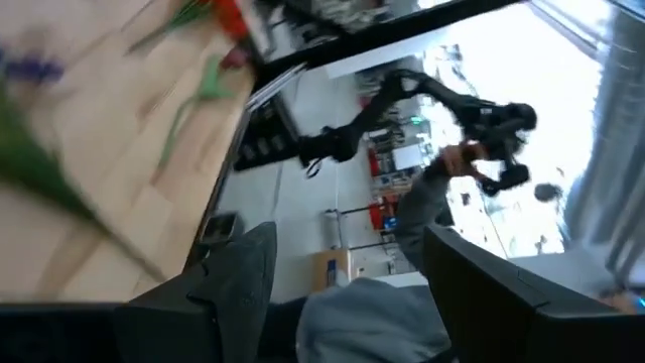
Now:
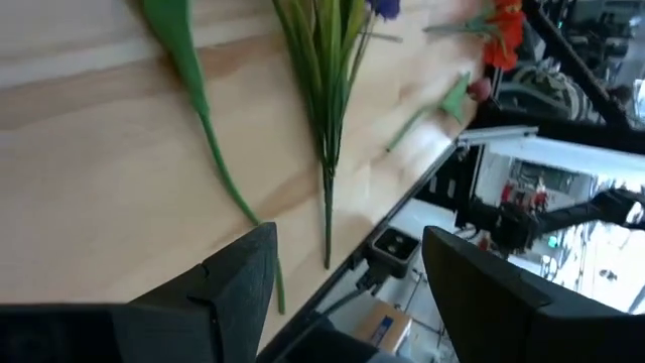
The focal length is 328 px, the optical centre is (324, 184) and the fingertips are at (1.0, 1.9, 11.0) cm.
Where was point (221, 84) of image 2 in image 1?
out of view
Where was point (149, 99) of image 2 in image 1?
out of view
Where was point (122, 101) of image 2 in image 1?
out of view
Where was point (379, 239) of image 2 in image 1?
[205, 231]
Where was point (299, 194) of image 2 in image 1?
[81, 251]
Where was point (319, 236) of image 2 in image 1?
[136, 265]
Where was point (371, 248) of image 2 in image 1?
[200, 243]
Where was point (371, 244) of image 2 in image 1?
[199, 240]
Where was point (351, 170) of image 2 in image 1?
[129, 203]
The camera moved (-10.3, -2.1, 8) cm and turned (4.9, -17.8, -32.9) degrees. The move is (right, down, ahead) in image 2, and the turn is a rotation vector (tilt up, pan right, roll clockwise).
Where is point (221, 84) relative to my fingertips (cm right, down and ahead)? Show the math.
Same point in image 1: out of view, so can't triangulate
Depth ≈ 16.6 cm
Right of the camera = (x - centre x) × depth / focal length = (221 - 324) × 16.6 / 328 = -5.2 cm
Down from the camera = (y - centre y) × depth / focal length = (84 - 184) × 16.6 / 328 = -5.1 cm
Offset = (right, down, depth) - fingertips = (-5.2, -5.1, 16.6) - (1.0, 1.9, 11.0) = (-6.2, -7.0, 5.6) cm
Between the fingers? no
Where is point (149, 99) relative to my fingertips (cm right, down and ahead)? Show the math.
Same point in image 1: out of view, so can't triangulate
Depth ≈ 14.0 cm
Right of the camera = (x - centre x) × depth / focal length = (149 - 324) × 14.0 / 328 = -7.5 cm
Down from the camera = (y - centre y) × depth / focal length = (99 - 184) × 14.0 / 328 = -3.6 cm
Offset = (right, down, depth) - fingertips = (-7.5, -3.6, 14.0) - (1.0, 1.9, 11.0) = (-8.5, -5.5, 3.0) cm
Between the fingers? no
